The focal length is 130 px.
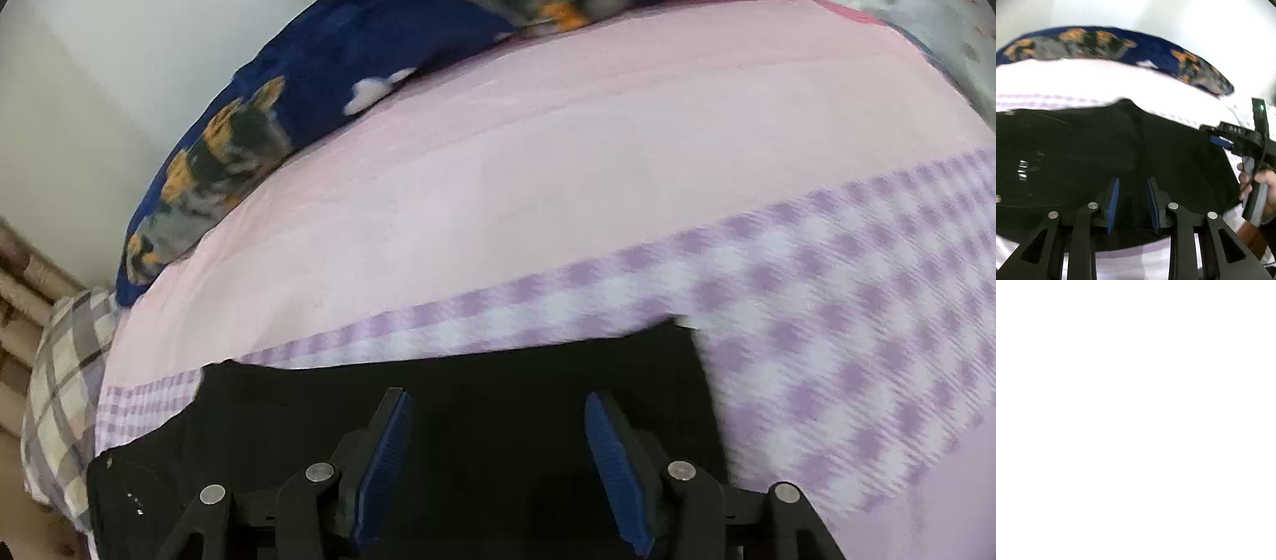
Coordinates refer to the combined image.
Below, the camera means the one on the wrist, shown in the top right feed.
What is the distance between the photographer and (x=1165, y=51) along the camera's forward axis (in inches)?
14.87

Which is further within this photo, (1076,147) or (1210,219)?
(1076,147)

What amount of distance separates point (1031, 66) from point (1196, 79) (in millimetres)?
599

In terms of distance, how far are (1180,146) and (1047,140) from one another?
0.719ft

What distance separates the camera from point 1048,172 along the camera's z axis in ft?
0.426

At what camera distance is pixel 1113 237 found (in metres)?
0.122

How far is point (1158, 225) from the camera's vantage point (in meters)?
0.062

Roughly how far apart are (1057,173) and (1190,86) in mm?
565

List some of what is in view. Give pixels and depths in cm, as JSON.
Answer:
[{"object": "bed", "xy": [1087, 80], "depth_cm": 28.2}, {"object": "pink-and-lilac checked bedsheet", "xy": [1071, 83], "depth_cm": 25.6}, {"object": "black pants", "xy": [1066, 159], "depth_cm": 14.8}]

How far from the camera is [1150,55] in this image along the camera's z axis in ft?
1.225

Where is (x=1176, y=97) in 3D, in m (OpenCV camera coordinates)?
(0.125, -0.131, 0.381)

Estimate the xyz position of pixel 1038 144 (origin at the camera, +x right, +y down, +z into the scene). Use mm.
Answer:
(-128, 5, 139)

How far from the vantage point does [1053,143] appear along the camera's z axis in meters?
0.147

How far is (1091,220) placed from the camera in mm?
61

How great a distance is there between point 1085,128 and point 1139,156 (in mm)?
86

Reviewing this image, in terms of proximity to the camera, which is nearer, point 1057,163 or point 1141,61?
point 1057,163

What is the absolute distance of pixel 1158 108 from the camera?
0.310 m
